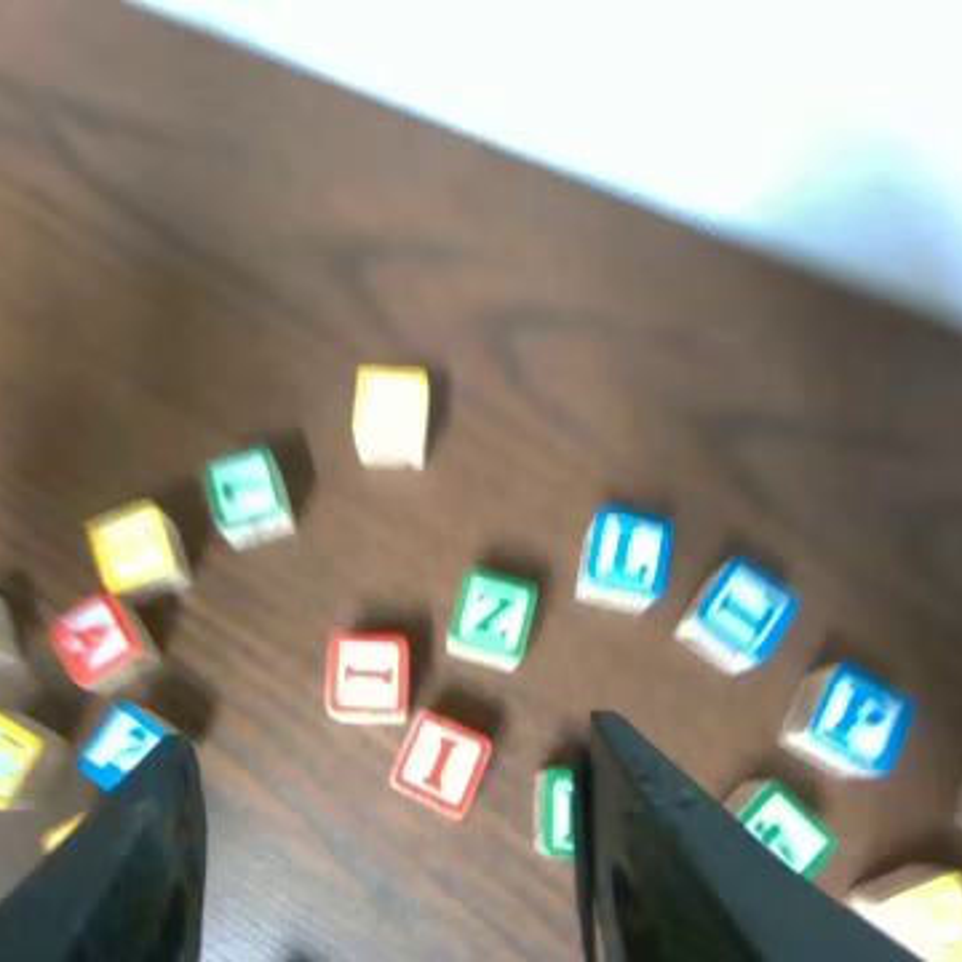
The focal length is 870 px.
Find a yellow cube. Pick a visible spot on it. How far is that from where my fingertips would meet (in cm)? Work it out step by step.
Where the fingertips would meet: pixel (366, 795), depth ≈ 9.5 cm
Yellow cube: pixel (391, 396), depth ≈ 37.7 cm
Ahead = object depth − fingertip depth = 37.7 − 9.5 = 28.2 cm
Right of the fingertips ≈ 1.0 cm
Down from the fingertips ≈ -7.0 cm
Distance = √(ahead² + right² + down²) = √(28.2² + 1.0² + (-7.0)²) = 29.1 cm
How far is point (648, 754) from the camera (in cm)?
8.0
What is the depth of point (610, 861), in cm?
8.3
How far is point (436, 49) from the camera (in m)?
0.43
